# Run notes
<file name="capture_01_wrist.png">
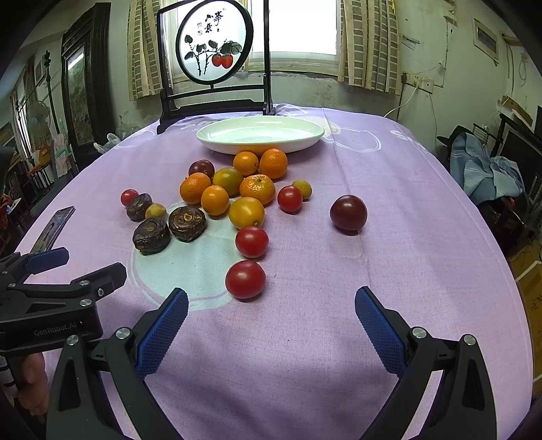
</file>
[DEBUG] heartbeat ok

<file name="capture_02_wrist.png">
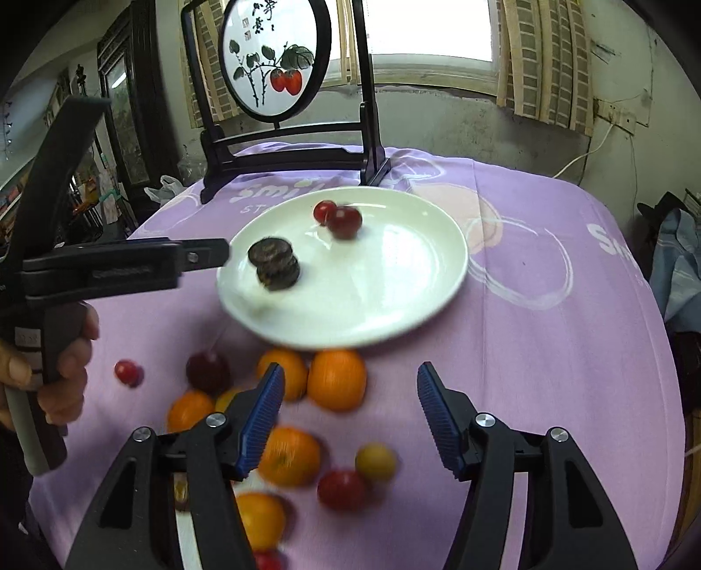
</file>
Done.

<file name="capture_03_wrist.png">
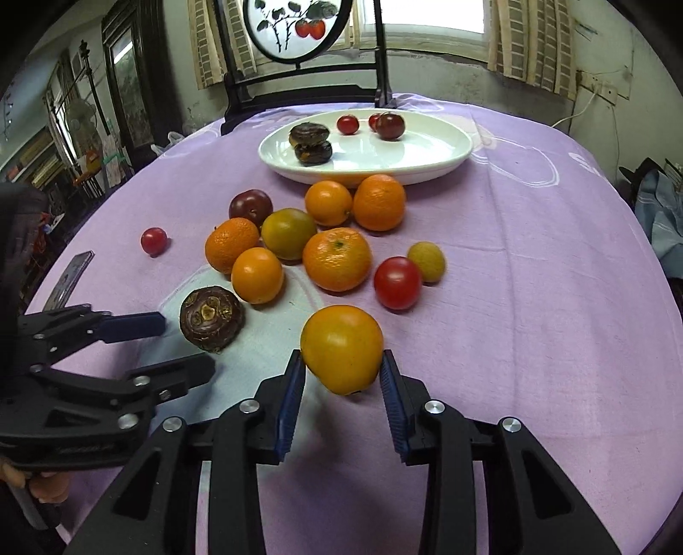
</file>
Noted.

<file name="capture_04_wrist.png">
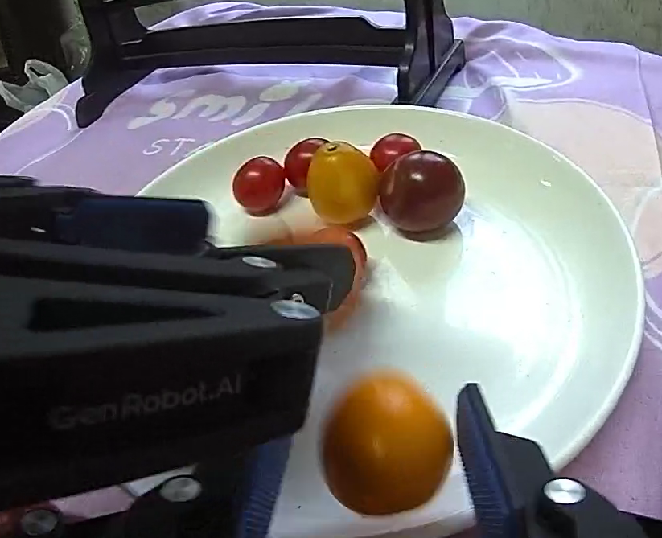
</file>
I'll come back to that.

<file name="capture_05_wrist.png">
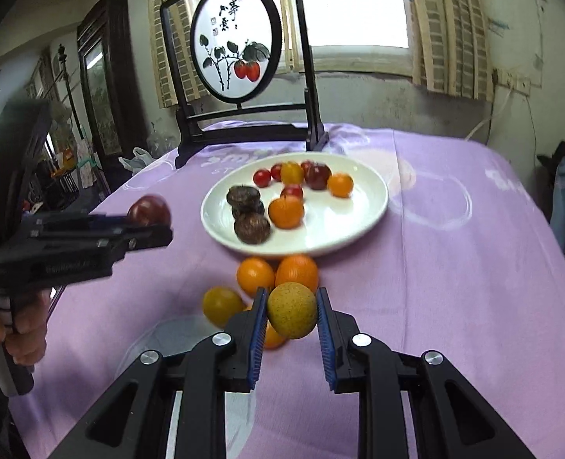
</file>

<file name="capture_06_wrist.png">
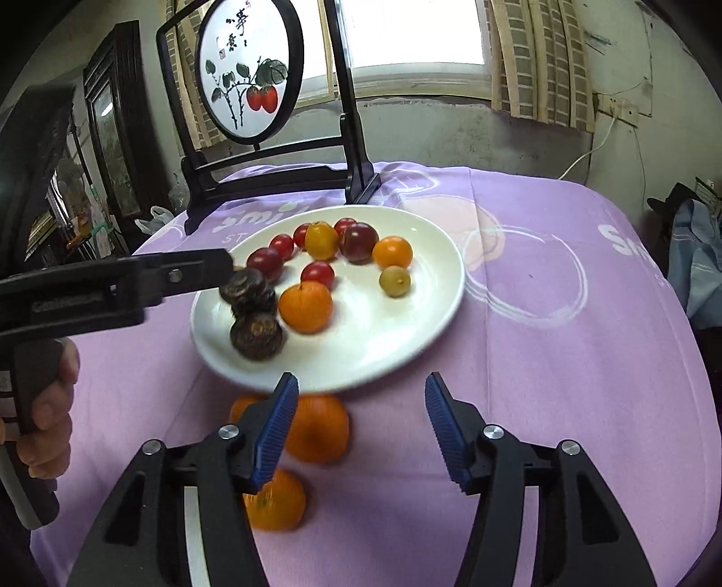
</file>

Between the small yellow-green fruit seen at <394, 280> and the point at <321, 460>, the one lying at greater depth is the small yellow-green fruit seen at <394, 280>.
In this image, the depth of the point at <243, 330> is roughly 8.0 inches.
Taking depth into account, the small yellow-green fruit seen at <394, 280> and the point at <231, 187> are 16.1 inches apart.
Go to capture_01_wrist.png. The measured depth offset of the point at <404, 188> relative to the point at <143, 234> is 3.3 inches.
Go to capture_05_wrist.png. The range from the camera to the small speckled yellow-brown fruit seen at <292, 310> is 4.0 inches.
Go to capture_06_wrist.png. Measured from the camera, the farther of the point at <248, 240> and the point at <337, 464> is the point at <248, 240>.
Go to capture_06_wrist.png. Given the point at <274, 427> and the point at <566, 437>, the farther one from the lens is the point at <566, 437>.
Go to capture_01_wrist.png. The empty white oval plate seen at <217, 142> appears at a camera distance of 12.0 inches.
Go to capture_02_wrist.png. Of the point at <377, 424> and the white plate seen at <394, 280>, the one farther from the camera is the white plate seen at <394, 280>.
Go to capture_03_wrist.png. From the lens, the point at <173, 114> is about 42.5 inches away.
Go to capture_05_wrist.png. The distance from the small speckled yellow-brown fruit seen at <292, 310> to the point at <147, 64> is 68.1 inches.
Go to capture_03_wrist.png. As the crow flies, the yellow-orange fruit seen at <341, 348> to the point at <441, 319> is 3.1 inches.
